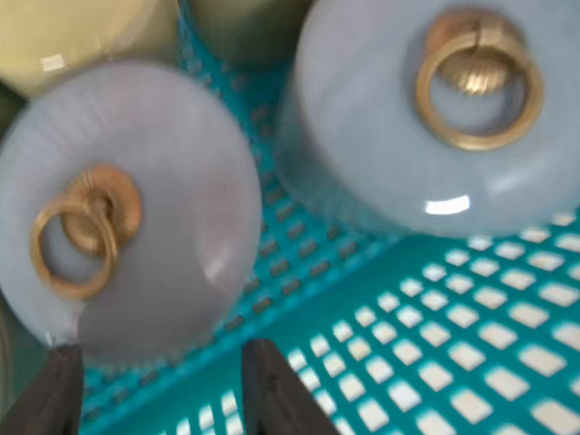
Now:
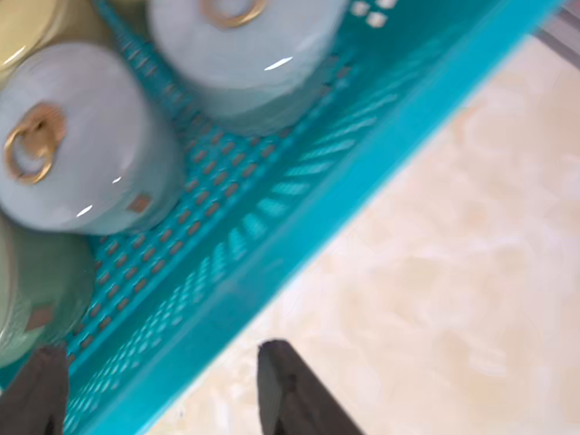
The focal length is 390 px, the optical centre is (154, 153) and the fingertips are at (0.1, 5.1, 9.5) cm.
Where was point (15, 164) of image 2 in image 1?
[47, 254]
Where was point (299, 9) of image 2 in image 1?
[555, 160]
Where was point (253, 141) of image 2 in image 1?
[331, 232]
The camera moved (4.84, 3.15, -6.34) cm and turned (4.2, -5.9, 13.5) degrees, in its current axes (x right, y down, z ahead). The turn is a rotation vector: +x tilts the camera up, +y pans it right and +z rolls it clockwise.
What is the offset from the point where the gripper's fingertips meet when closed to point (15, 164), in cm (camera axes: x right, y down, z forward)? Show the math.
Match in image 1: (47, 254)
Lens distortion: small
With the camera's turn undone = (47, 254) rotated by (-4.2, 5.9, -13.5) degrees = (117, 300)
Disparity in y = 300 - 164 = 136 px
Pixels from centre = 300 - 153 = 147 px
Depth = (focal length * move down - pixels from centre * move ahead) / disparity = (390 * 3.15 - 147 * (-6.34)) / 136 = (1228.5 - (-931.98)) / 136 = 2160.48 / 136 = 15.9 cm
Right of the camera = (x - centre x) * depth / focal length = (15 - 154) * 15.9 / 390 = -5.7 cm
Down from the camera = (y - centre y) * depth / focal length = (164 - 153) * 15.9 / 390 = 0.4 cm
From the fingertips = (right, down, depth) - fingertips = (-5.7, 0.4, 15.9) - (0.1, 5.1, 9.5) = (-5.8, -4.7, 6.4) cm
Would the fingertips close on that exact spot? no
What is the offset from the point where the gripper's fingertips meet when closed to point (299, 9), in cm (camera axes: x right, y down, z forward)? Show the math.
Match in image 1: (555, 160)
Lens distortion: small
With the camera's turn undone = (555, 160) rotated by (-4.2, 5.9, -13.5) degrees = (637, 81)
Disparity in x = 637 - 299 = 338 px
Pixels from centre = 637 - 154 = 483 px
Depth = (focal length * move right - pixels from centre * move ahead) / disparity = (390 * 4.84 - 483 * (-6.34)) / 338 = (1887.6 - (-3062.22)) / 338 = 4949.82 / 338 = 14.6 cm
Right of the camera ~ 5.4 cm
Down from the camera ~ -5.0 cm
From the fingertips = (right, down, depth) - fingertips = (5.4, -5.0, 14.6) - (0.1, 5.1, 9.5) = (5.3, -10.1, 5.1) cm
Would the fingertips close on that exact spot? no
